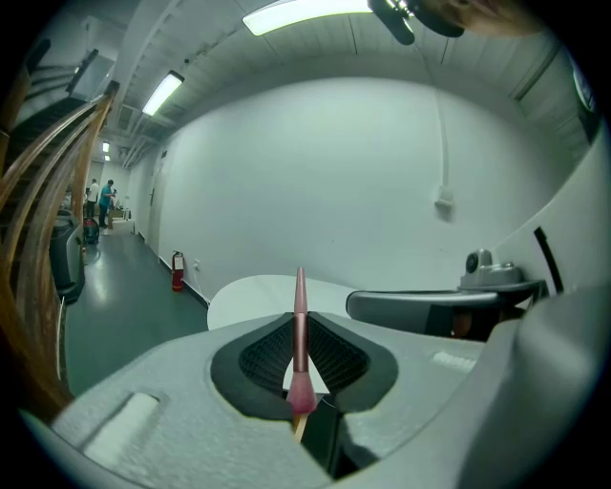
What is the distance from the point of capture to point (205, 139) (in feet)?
3.924

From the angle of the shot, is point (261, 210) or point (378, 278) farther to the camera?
point (261, 210)

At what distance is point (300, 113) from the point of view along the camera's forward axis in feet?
2.622

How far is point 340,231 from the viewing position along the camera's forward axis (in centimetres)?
74.8

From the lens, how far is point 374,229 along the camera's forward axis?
0.684m

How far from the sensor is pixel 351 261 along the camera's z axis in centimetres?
73.2

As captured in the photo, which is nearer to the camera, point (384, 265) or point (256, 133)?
point (384, 265)

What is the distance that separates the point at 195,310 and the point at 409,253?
5.778 feet

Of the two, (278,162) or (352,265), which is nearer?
(352,265)

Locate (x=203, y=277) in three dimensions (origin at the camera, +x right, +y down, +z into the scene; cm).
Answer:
(-96.3, 32.0, 120.8)

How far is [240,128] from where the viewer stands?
1002mm

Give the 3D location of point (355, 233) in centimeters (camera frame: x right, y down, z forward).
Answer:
(26.7, -5.6, 71.9)

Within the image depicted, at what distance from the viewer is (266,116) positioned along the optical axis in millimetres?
899

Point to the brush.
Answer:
[301,326]

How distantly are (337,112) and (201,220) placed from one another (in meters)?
1.404

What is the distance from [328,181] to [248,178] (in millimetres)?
595

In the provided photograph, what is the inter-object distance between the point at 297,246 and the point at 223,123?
1475 millimetres

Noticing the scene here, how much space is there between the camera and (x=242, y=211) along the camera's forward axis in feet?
3.251
